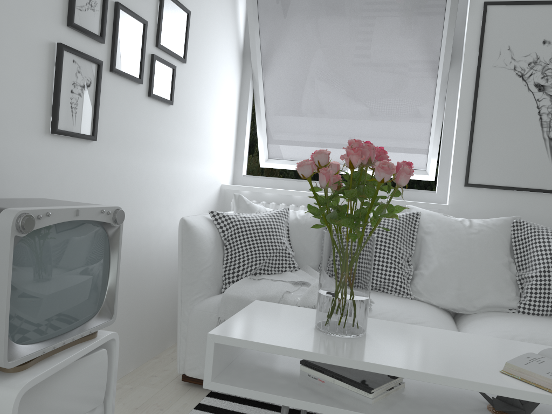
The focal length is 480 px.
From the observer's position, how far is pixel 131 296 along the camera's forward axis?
7.29 ft

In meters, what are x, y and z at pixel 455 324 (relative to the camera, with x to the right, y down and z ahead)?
(0.87, 0.57, 2.31)

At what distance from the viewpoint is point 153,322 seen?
2450 millimetres

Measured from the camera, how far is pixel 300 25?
310cm

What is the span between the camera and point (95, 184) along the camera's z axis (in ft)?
6.19

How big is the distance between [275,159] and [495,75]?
161 centimetres

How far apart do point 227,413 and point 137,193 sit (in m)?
1.03

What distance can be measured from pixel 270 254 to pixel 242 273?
0.57 feet

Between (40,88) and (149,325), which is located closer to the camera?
(40,88)

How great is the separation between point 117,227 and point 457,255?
1656 millimetres

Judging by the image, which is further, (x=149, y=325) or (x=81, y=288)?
(x=149, y=325)

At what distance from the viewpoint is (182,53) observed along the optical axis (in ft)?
8.03

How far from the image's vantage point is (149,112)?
2.21 m

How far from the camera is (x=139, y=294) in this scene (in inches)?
90.1

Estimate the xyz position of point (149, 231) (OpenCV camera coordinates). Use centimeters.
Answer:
(-62, 12, 232)

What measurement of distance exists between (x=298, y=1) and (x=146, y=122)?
4.71 feet

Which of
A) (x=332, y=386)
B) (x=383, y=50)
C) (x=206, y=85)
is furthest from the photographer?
(x=383, y=50)

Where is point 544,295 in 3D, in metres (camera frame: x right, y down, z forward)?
(1.22, 0.40, 2.17)

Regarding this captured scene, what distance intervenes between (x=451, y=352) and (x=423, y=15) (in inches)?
86.4

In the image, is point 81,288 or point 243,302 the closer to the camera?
point 81,288

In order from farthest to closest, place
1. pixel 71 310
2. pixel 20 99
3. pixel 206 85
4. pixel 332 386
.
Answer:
pixel 206 85 → pixel 20 99 → pixel 332 386 → pixel 71 310

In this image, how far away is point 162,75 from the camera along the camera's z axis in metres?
2.28

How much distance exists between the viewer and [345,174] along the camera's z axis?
1445mm
